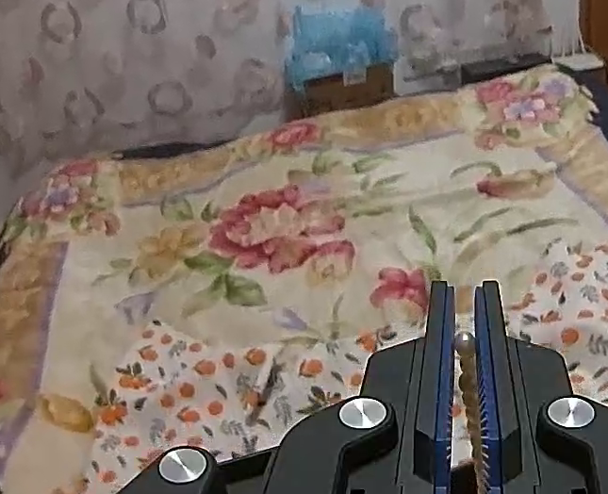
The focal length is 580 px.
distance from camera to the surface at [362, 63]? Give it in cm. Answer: about 186.0 centimetres
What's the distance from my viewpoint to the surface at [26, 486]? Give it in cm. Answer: about 64.5 centimetres
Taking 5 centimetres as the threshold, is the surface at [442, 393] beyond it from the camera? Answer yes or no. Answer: yes
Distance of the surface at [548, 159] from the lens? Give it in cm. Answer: about 111.0 centimetres
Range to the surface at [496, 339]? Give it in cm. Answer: about 9.7 centimetres
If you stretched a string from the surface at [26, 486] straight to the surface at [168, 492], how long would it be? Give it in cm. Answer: about 72.8 centimetres
